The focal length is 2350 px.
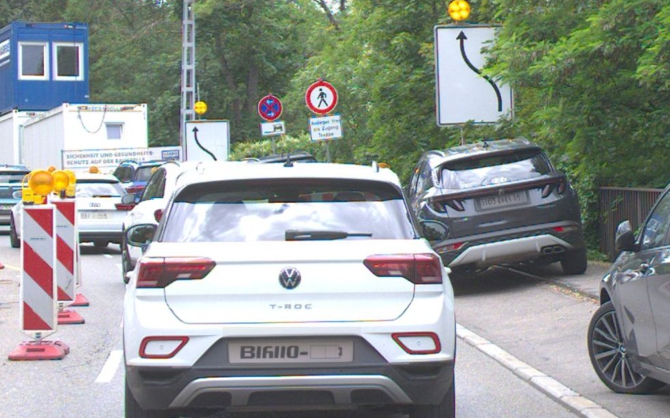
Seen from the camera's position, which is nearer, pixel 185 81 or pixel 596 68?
pixel 596 68

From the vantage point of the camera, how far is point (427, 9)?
4364cm

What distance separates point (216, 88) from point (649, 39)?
44.4 metres

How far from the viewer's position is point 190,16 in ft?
235

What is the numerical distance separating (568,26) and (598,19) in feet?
6.65

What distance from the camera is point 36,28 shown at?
75.0 meters

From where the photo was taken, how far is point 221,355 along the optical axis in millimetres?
11549

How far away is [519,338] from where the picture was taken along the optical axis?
20299mm

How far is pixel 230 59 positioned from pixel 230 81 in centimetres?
406

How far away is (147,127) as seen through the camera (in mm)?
68350

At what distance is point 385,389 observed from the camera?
11.6m

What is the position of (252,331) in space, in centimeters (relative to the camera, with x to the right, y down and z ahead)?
(-41, 60, 1162)

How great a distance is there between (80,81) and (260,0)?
715 cm

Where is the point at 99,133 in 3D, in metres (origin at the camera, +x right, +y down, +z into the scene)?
(-6.76, -2.16, 67.87)

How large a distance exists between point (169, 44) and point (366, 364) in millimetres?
64908

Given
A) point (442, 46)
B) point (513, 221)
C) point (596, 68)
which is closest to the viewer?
point (513, 221)

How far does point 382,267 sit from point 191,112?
205 feet

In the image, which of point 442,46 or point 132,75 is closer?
point 442,46

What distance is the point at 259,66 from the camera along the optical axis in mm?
74798

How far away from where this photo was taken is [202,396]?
1159cm

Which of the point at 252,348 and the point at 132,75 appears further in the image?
the point at 132,75

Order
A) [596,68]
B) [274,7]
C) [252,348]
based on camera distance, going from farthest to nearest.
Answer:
[274,7], [596,68], [252,348]

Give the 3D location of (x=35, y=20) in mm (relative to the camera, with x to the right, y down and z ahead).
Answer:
(-9484, -5936, 74944)
